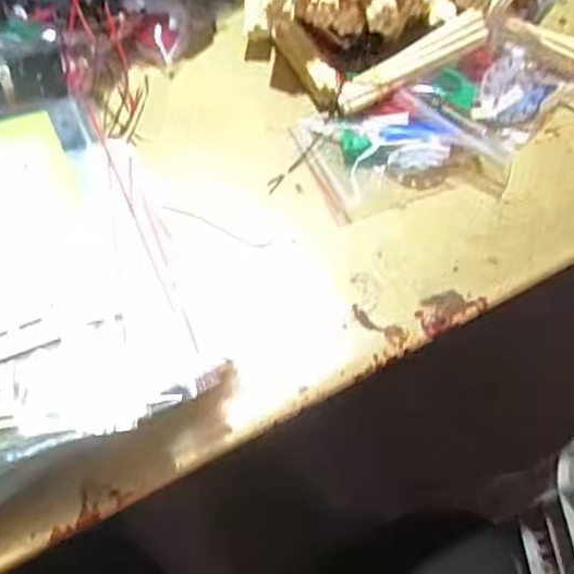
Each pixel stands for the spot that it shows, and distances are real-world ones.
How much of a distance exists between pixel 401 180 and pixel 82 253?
0.206 meters

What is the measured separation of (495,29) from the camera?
1.470 feet

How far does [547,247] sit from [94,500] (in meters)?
0.292

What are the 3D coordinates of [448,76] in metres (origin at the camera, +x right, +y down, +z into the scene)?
(0.101, -0.132, 0.420)

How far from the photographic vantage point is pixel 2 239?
1.015ft

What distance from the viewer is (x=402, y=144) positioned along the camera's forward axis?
1.332 feet

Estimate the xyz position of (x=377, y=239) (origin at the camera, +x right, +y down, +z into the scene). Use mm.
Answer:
(54, -28, 395)

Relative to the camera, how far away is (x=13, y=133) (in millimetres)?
349

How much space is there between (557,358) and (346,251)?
113.5 centimetres

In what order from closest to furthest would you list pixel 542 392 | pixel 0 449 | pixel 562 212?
pixel 0 449
pixel 562 212
pixel 542 392

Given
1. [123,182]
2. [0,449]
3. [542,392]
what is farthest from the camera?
[542,392]

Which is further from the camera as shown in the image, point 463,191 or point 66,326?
point 463,191

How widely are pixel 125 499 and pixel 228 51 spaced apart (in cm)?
31.6

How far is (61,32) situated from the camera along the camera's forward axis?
40.2 cm

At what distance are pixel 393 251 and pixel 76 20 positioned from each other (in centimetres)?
24.4

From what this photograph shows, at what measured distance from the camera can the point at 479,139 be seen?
0.406 m

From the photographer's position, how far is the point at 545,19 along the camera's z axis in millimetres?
493

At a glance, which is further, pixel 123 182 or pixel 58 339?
pixel 123 182

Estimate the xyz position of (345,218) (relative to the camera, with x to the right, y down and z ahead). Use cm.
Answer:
(3.5, -4.2, 40.0)

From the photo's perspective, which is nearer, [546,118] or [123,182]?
[123,182]

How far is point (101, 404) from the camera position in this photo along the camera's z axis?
11.04 inches

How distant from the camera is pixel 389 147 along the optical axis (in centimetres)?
40.7

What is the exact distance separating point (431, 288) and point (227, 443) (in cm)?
14.7
